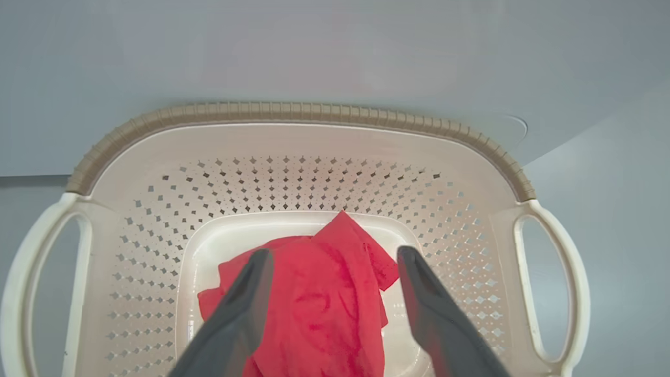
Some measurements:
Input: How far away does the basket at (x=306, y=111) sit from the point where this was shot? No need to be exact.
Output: 7 inches
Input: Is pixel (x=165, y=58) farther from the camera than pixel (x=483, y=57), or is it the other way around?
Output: Pixel (x=483, y=57)
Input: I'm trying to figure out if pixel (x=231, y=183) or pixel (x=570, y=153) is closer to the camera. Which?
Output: Pixel (x=231, y=183)
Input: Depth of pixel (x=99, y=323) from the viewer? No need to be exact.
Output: 7 inches
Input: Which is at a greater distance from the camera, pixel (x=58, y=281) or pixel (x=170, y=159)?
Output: Pixel (x=58, y=281)
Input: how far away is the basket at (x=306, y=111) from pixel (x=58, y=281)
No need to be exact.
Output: 10 inches
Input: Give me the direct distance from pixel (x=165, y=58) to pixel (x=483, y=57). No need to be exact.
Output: 6 inches
